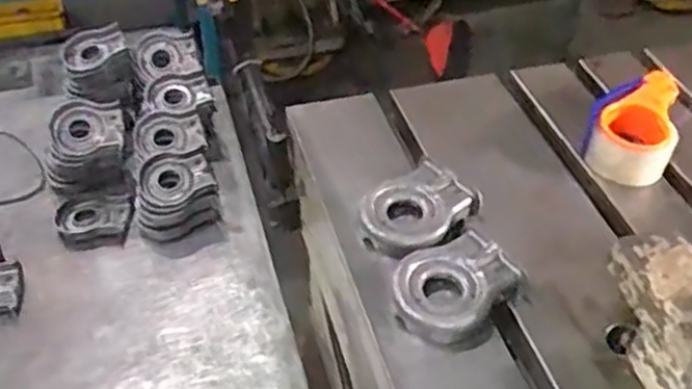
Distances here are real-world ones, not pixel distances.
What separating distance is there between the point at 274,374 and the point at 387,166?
36.6 centimetres

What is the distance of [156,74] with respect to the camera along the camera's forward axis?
1.455 m

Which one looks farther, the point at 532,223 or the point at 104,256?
the point at 104,256

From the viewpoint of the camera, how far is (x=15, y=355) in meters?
1.125

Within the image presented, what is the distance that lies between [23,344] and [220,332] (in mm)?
298

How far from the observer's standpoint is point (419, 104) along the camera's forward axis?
1.045 meters

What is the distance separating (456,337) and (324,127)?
366 mm

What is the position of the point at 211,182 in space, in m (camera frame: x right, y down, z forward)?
(-0.233, -0.021, 1.279)

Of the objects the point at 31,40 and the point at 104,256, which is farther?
the point at 31,40

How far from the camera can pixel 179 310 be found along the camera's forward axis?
1.161 m

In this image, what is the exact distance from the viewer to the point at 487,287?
710 mm

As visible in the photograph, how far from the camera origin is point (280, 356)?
3.634ft

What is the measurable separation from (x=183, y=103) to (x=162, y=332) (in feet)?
1.611

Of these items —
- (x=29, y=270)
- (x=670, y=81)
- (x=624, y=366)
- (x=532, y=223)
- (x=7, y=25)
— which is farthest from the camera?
(x=7, y=25)

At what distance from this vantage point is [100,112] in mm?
1310

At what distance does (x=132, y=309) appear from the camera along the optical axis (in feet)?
3.779

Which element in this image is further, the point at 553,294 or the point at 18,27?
the point at 18,27

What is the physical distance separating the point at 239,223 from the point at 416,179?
0.549m

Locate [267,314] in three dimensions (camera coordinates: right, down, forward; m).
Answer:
(-0.124, 0.189, 1.167)

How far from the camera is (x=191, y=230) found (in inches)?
50.91

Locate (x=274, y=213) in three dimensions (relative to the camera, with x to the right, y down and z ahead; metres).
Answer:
(-0.096, 0.026, 0.998)

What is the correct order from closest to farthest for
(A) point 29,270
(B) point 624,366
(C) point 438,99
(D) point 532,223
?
(B) point 624,366, (D) point 532,223, (C) point 438,99, (A) point 29,270

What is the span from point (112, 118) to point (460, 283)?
823 mm
